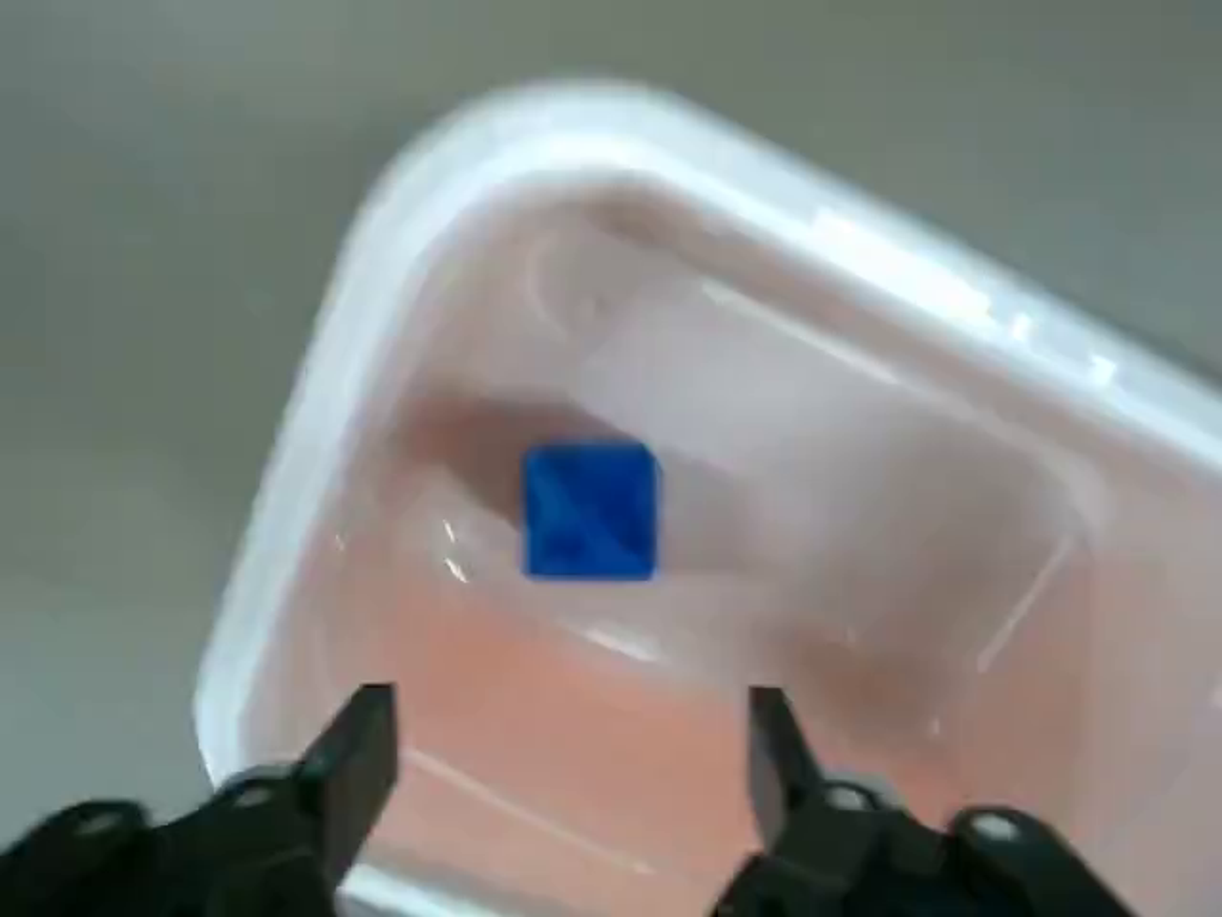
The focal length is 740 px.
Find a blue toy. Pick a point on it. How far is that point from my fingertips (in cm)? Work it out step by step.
Where the fingertips would meet: pixel (575, 709), depth ≈ 15.6 cm
Blue toy: pixel (590, 511), depth ≈ 30.8 cm
Forward = object depth - fingertip depth = 30.8 - 15.6 = 15.2 cm
Right of the fingertips ≈ -0.1 cm
Down from the fingertips ≈ -3.3 cm
Total distance = sqrt(forward^2 + right^2 + down^2) = sqrt(15.2^2 + (-0.1)^2 + (-3.3)^2) = 15.6 cm
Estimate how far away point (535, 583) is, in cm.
34.1
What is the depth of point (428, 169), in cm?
15.7
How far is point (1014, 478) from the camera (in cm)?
33.3
